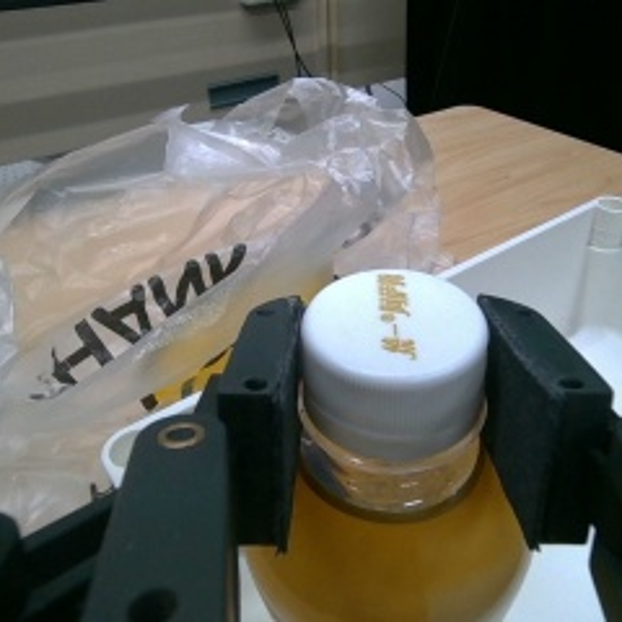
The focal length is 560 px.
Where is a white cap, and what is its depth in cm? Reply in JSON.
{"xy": [395, 330], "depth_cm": 8.2}
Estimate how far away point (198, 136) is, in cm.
34.8
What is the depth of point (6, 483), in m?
0.208
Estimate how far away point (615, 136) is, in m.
1.372
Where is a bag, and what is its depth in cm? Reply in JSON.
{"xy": [34, 301], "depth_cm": 33.4}
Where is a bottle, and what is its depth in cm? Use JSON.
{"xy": [405, 550], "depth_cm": 8.0}
